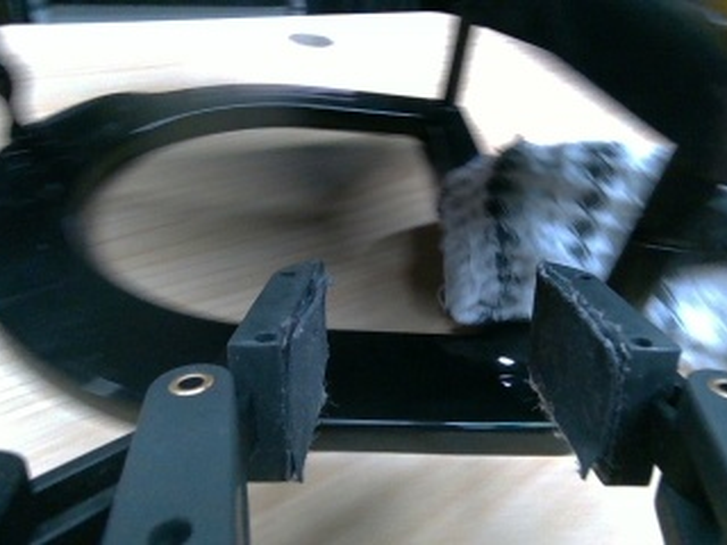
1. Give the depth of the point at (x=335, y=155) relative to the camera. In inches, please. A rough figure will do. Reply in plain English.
The z-distance from the camera to the point at (x=335, y=155) is 12 inches.
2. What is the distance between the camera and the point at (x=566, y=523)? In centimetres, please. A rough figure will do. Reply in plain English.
Along the camera's viewing axis, the point at (x=566, y=523) is 13 centimetres out.
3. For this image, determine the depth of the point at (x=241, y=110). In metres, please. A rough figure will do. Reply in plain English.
The z-distance from the camera to the point at (x=241, y=110) is 0.30 metres.
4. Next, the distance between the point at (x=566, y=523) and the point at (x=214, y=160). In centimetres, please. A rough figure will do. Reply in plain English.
Straight-line distance, the point at (x=566, y=523) to the point at (x=214, y=160): 24 centimetres.
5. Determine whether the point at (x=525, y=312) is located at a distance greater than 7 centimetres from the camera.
Yes.
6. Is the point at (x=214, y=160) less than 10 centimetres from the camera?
No.
